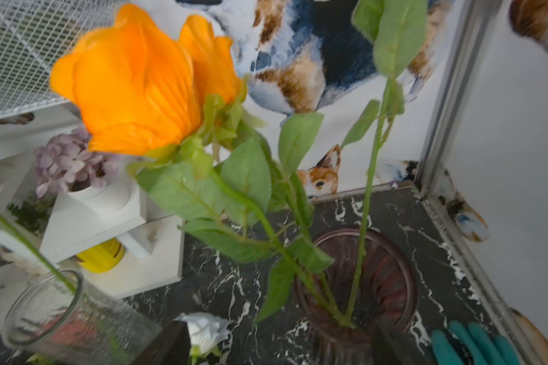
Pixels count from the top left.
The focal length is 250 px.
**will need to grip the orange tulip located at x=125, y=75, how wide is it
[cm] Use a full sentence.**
A grasp on the orange tulip located at x=125, y=75 requires a jaw opening of about 6.0 cm.

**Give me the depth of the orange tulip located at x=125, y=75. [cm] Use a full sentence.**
From where the picture was taken, the orange tulip located at x=125, y=75 is about 11.2 cm away.

